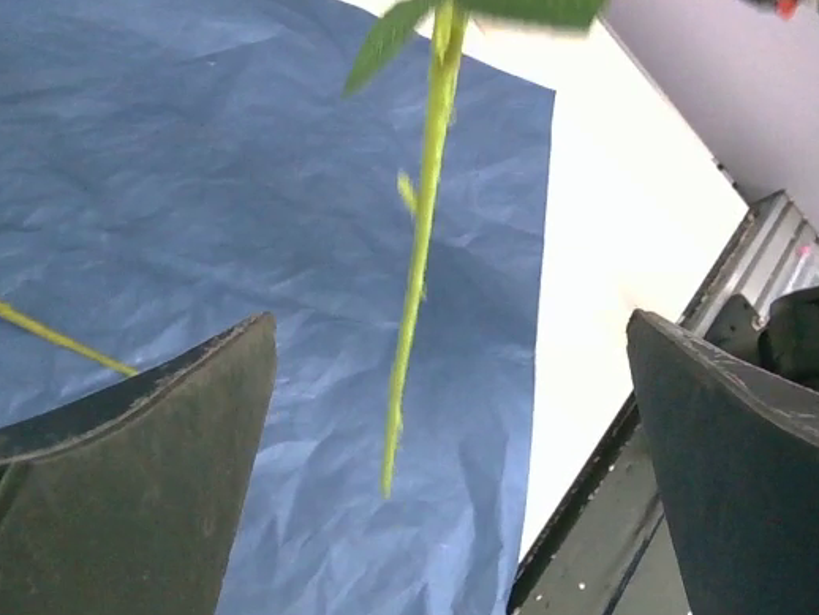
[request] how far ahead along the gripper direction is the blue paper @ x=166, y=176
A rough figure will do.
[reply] ~21 centimetres
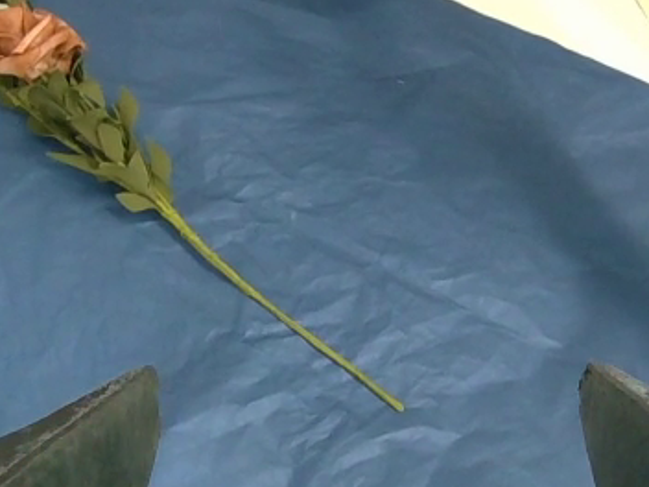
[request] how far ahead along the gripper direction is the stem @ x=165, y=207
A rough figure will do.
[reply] ~24 centimetres
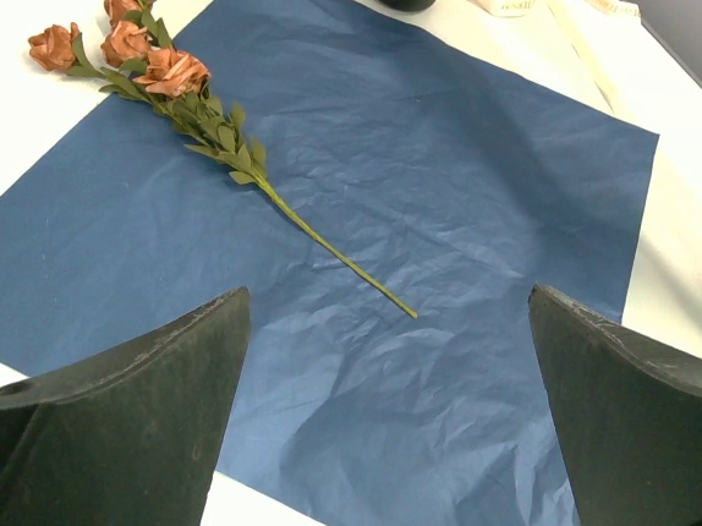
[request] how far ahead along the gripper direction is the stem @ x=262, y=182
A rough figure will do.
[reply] ~25 centimetres
